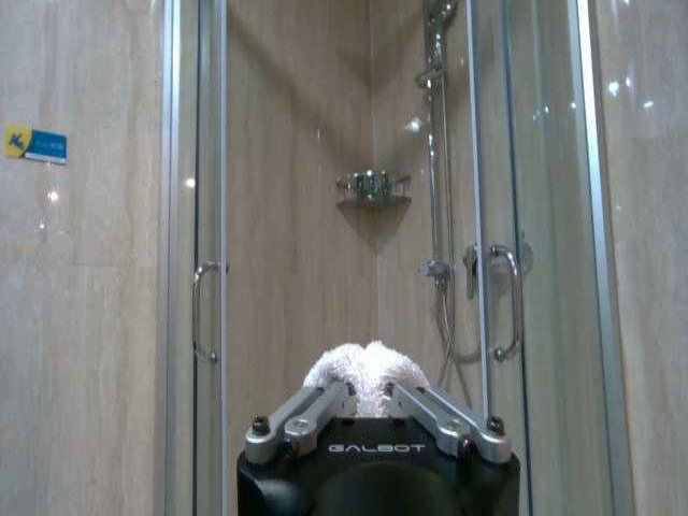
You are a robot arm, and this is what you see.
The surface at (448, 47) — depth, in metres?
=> 1.258 m, roughly.
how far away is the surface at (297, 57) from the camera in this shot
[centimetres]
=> Looks like 141.8 cm.
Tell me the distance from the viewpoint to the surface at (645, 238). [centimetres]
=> About 77.5 cm from the camera.
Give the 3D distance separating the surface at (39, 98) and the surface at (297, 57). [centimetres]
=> approx 84.1 cm
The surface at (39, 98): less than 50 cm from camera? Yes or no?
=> No.
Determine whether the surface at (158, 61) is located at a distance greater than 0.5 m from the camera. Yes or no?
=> Yes.
